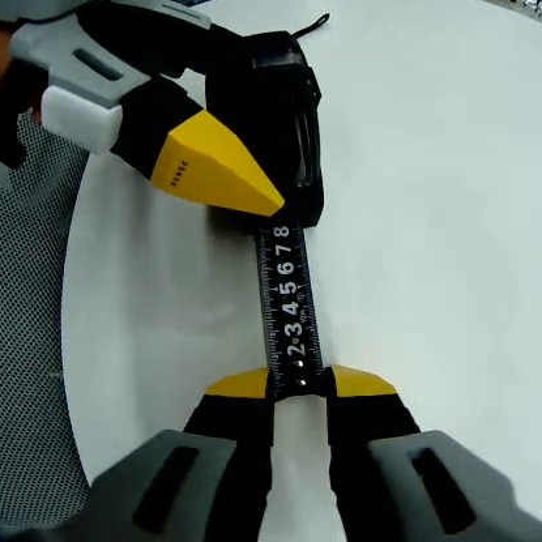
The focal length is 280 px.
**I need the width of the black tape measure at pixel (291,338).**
2.2 centimeters.

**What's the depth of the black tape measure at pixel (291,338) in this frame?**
11.4 centimeters.

